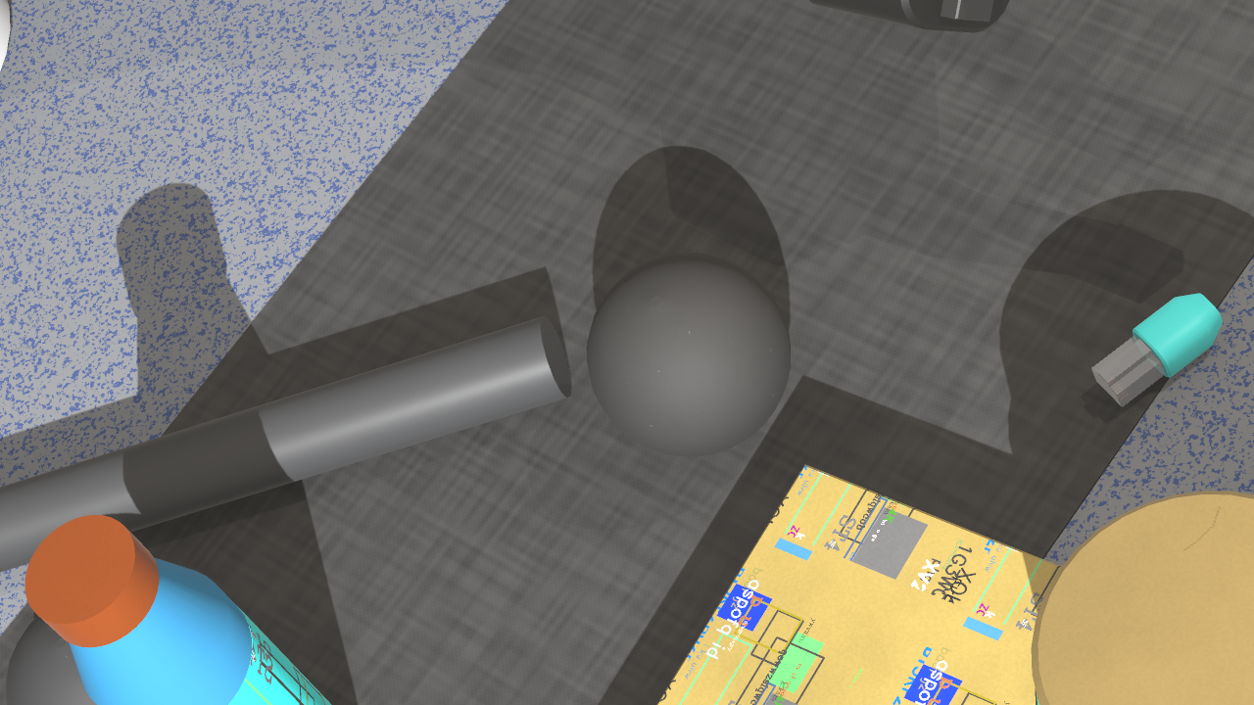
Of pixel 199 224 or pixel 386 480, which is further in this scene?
pixel 199 224

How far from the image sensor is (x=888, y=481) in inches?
33.12

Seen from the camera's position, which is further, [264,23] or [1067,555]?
[264,23]

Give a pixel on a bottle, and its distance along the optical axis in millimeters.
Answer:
[153, 625], 755 millimeters

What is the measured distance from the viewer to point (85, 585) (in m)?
0.745

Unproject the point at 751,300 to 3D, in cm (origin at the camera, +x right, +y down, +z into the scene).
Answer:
(3.4, -1.4, 83.3)

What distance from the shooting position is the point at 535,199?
0.936m

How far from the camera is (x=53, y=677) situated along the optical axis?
0.832 metres

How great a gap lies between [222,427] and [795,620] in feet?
0.662

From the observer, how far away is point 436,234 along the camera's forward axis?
94.2 centimetres

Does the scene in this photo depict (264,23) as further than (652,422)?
Yes

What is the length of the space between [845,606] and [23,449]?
0.300 metres

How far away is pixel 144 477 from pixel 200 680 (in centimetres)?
14.3

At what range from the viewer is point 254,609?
89.0cm

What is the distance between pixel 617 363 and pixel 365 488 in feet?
0.355

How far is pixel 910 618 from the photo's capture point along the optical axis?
775mm

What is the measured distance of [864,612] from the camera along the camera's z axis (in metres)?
0.780

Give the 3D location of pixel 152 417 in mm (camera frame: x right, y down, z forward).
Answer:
(-146, 20, 943)
